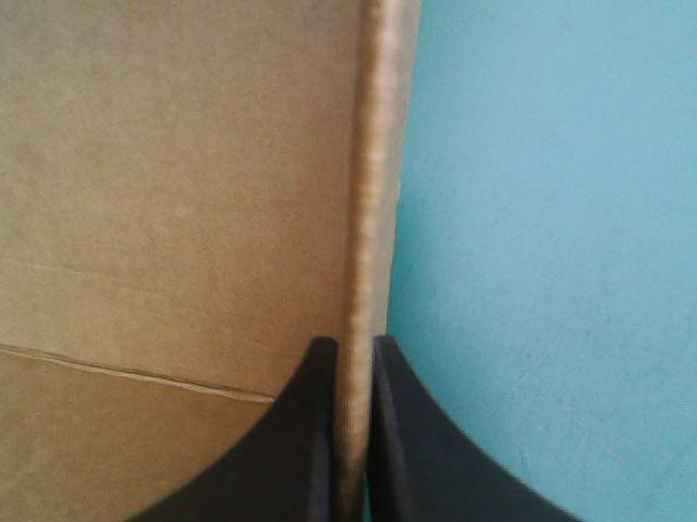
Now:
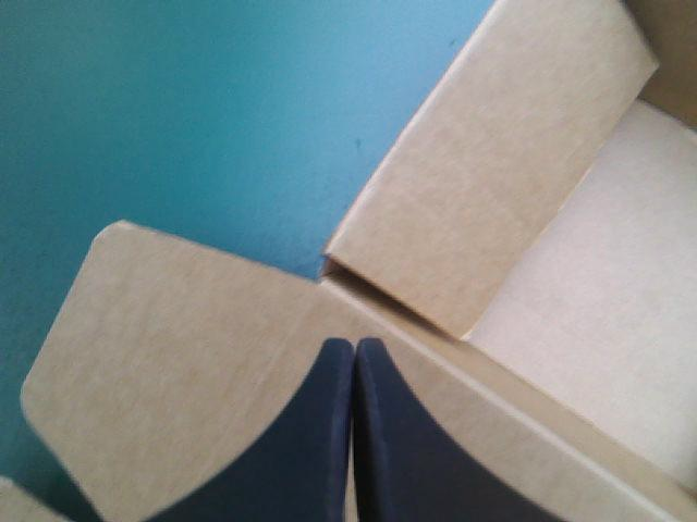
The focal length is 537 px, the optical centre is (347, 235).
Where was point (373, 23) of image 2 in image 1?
out of view
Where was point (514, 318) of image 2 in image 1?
out of view
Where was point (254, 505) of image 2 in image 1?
on the gripper
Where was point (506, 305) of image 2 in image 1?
out of view
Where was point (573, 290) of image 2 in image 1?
out of view
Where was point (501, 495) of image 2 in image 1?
on the gripper
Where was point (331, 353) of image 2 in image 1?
on the gripper
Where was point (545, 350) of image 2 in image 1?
out of view
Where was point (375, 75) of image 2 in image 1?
out of view
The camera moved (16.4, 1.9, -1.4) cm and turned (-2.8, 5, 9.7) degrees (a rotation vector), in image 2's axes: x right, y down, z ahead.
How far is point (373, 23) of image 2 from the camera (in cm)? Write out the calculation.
Same point in image 1: out of view, so can't triangulate
Depth by eye ≈ 33.6 cm
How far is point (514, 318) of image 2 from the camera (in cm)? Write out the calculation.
Same point in image 1: out of view, so can't triangulate
Depth by eye ≈ 30.5 cm
